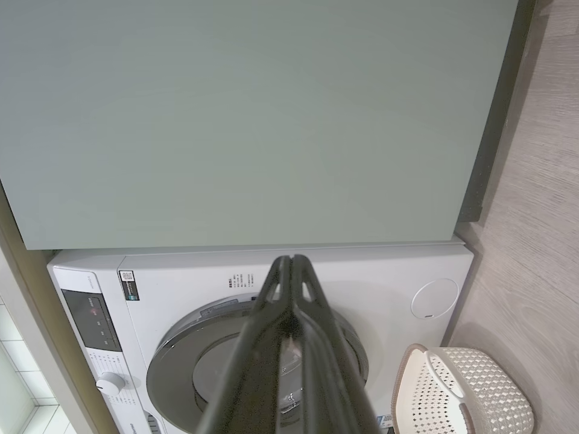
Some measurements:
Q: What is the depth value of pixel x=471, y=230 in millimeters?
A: Approx. 679 millimeters.
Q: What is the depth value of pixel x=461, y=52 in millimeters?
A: Approx. 483 millimeters.
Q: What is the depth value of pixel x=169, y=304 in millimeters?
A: Approx. 570 millimeters.
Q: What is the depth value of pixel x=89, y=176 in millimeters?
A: Approx. 475 millimeters.
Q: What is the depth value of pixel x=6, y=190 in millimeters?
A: Approx. 461 millimeters.
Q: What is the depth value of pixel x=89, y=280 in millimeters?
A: Approx. 536 millimeters.
